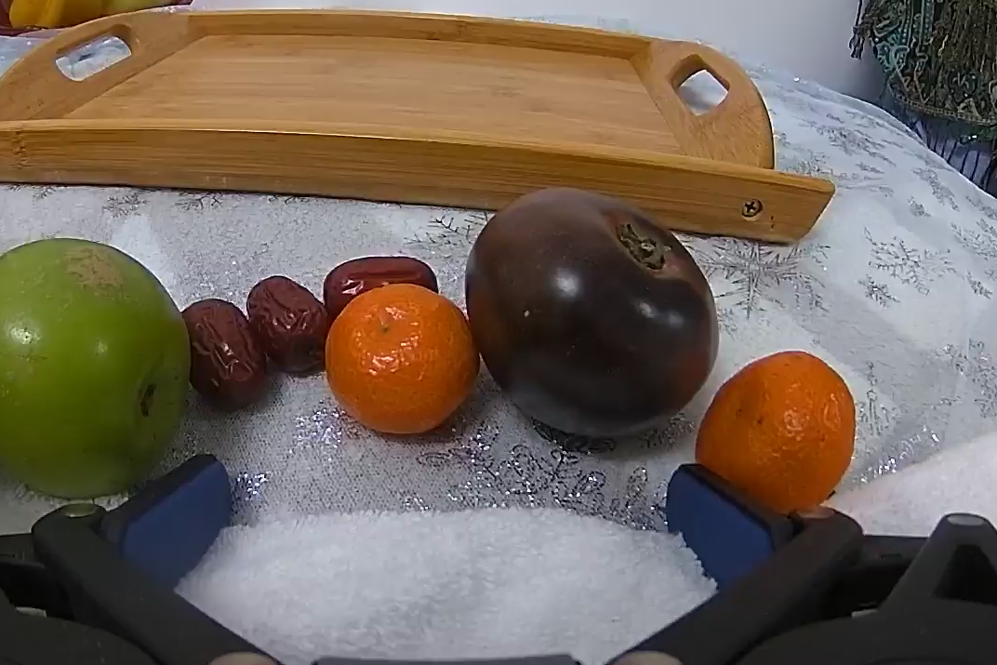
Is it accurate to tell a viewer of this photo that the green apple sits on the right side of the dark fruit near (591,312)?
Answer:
No.
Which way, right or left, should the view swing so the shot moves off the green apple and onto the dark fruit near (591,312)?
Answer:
Right.
